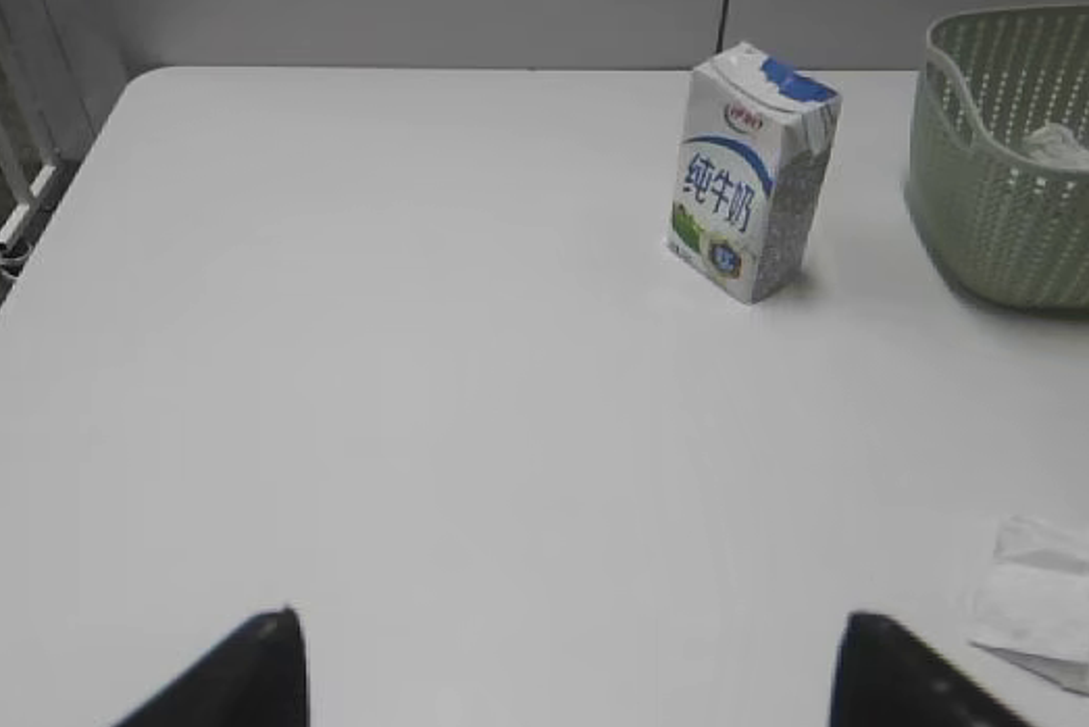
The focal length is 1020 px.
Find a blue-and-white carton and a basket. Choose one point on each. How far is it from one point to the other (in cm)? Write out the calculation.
Blue-and-white carton: at (758, 134), depth ≈ 46.3 cm
Basket: at (1031, 234), depth ≈ 46.8 cm
Difference in the image plane ≈ 13.2 cm
Depth difference = 46.8 - 46.3 = 0.5 cm
Distance = √(difference in the image plane² + depth difference²) = √(13.2² + 0.5²) = 13.2 cm
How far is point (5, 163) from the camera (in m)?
1.525
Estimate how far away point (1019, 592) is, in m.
0.391
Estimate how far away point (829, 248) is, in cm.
55.2
